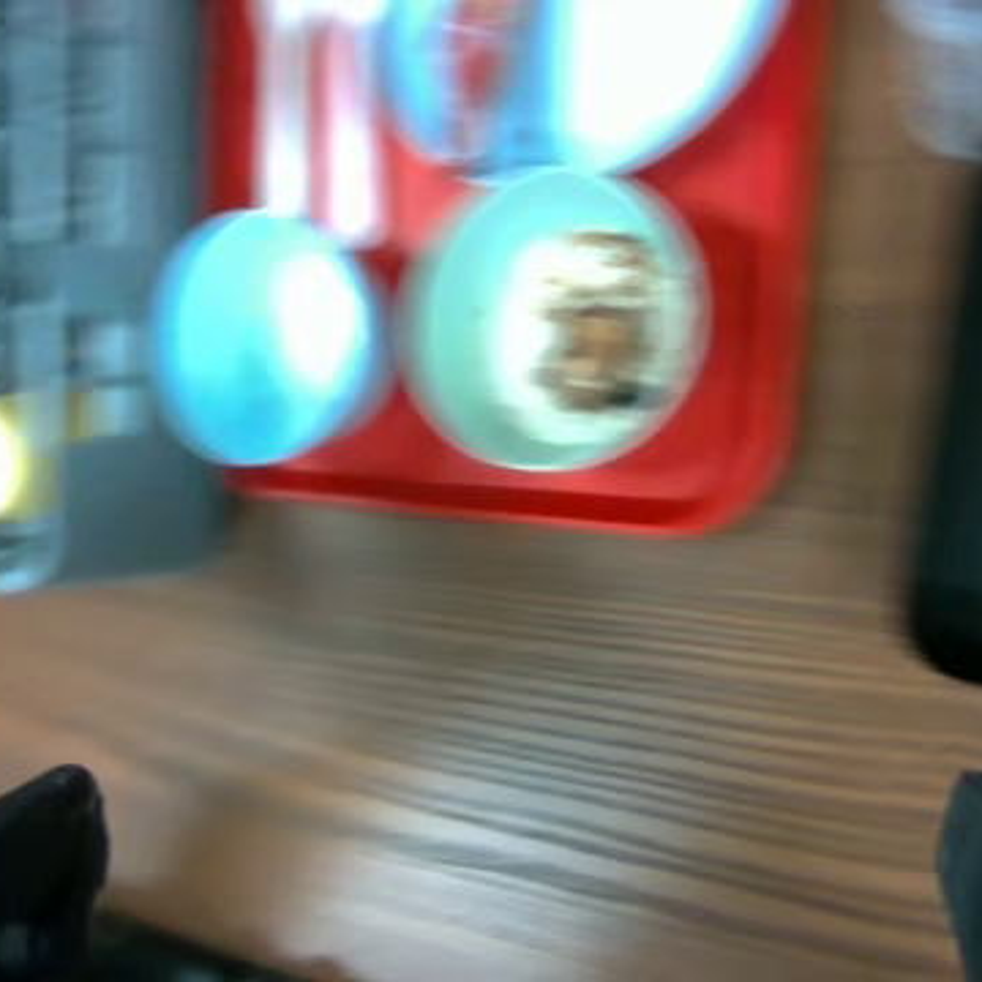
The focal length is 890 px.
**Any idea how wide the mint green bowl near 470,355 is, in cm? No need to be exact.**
13 cm

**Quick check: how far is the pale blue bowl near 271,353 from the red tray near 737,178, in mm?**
250 mm

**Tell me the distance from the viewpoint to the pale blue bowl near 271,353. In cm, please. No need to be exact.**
47 cm

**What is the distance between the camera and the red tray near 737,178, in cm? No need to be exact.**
36 cm

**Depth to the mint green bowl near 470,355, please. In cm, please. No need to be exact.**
39 cm

